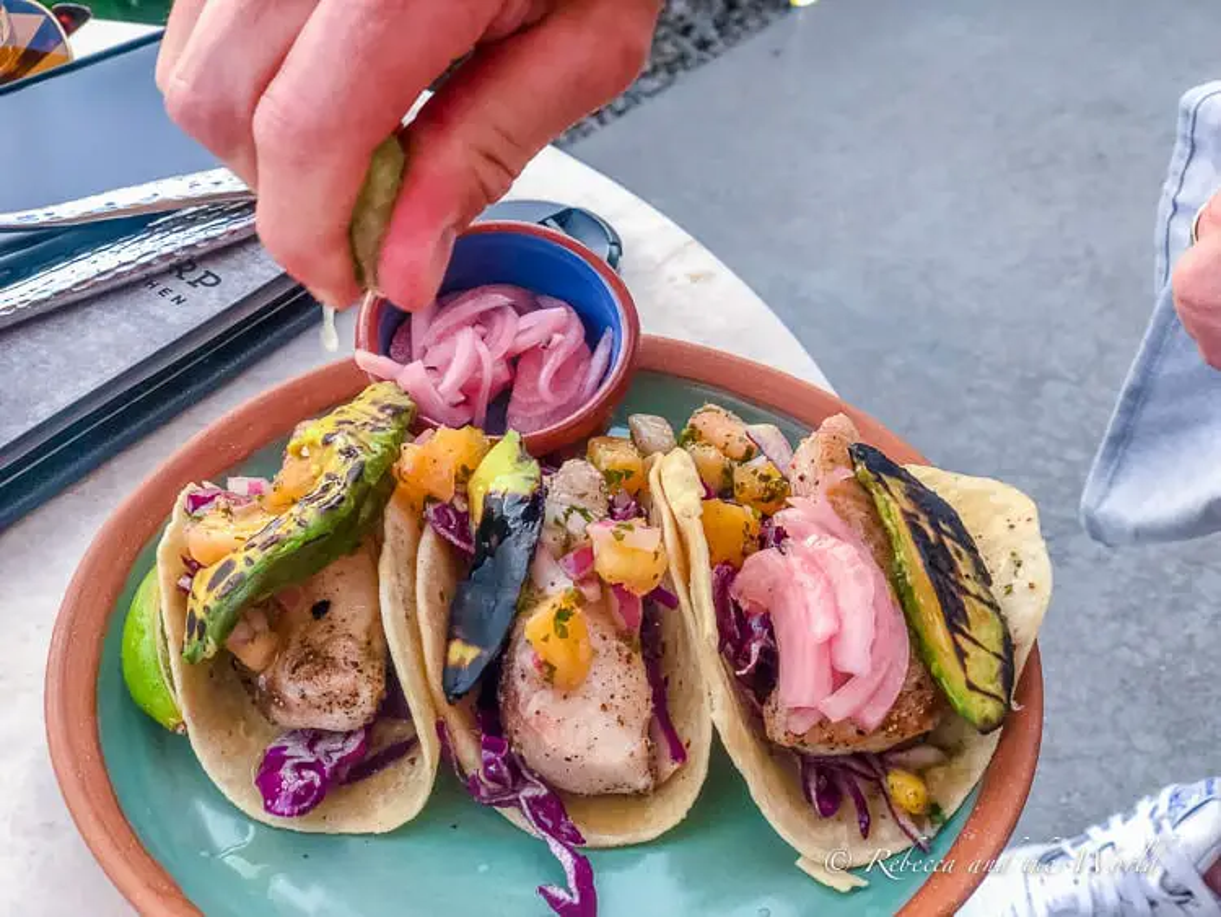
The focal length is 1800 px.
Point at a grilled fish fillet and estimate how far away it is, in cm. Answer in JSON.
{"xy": [871, 531], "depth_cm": 50.8}
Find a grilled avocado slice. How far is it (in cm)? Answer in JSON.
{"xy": [943, 590], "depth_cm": 48.3}
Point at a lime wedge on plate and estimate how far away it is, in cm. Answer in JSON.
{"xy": [150, 657], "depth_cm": 49.5}
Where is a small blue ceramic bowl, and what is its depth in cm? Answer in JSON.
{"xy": [542, 277], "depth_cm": 59.3}
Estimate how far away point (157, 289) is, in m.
0.619
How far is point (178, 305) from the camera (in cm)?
61.5
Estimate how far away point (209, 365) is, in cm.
62.0
